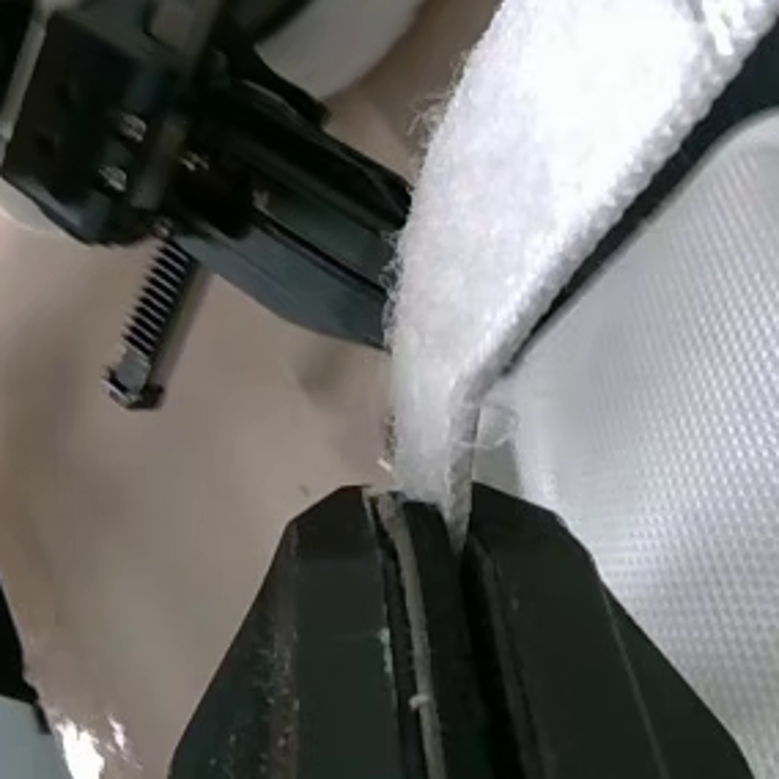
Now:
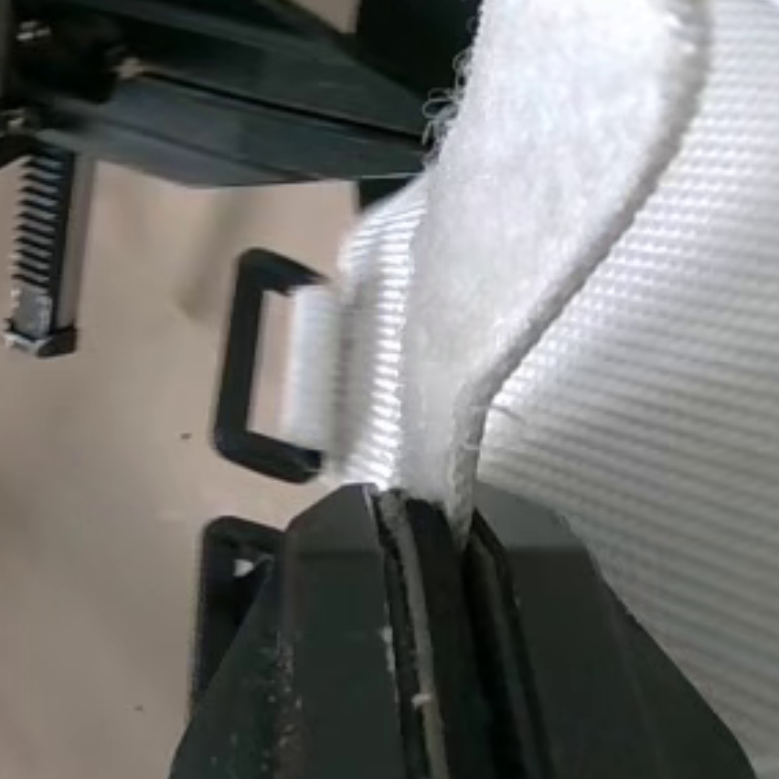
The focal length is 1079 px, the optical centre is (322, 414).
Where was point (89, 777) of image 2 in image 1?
[140, 751]
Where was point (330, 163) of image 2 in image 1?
hidden
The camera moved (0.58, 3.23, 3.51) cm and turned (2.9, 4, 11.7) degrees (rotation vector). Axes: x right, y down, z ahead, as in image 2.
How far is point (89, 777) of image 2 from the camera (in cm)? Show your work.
In image 1: (140, 751)
Lens distortion: small
With the camera's turn undone = (140, 751) rotated by (-2.9, -4, -11.7) degrees = (138, 855)
Shift in y = 855 - 777 = 78 px
Pixels from centre = 855 - 414 = 441 px
Depth = (focal length * move down - pixels from centre * move ahead) / shift = (1079 * 3.23 - 441 * 3.51) / 78 = (3485.17 - 1547.91) / 78 = 1937.26 / 78 = 24.8 cm
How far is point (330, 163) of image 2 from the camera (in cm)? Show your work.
In image 1: hidden, so can't triangulate
Depth by eye ~ 15.4 cm
